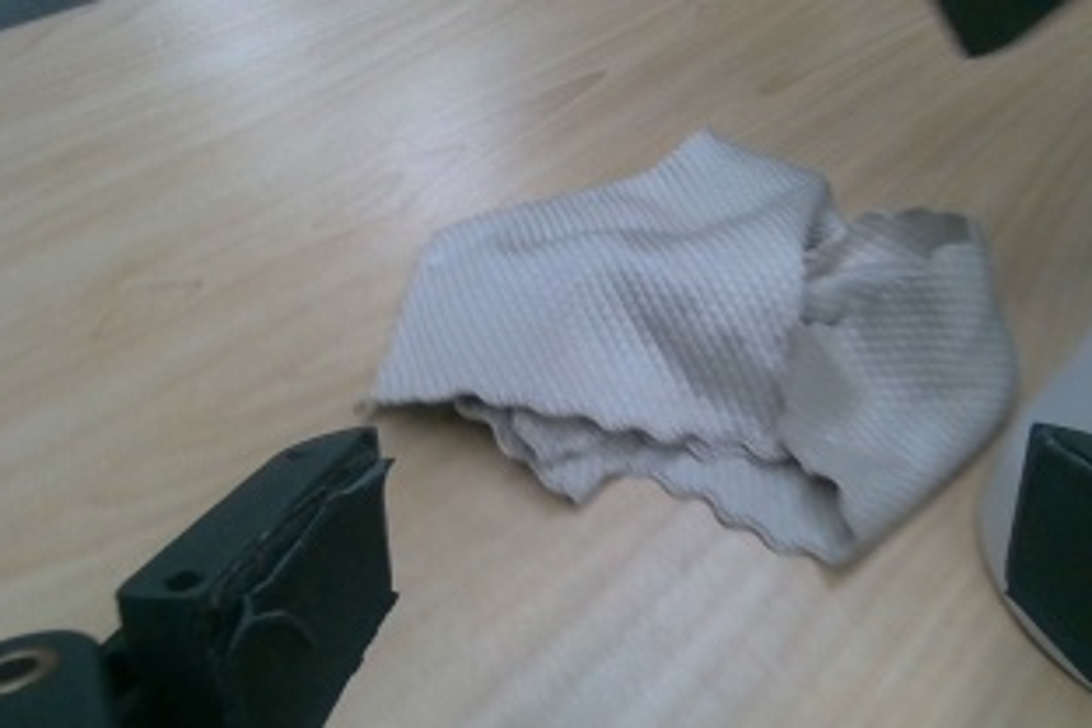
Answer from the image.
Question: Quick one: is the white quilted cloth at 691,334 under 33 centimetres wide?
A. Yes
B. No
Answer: A.

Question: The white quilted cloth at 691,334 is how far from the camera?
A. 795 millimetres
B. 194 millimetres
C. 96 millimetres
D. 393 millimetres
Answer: B.

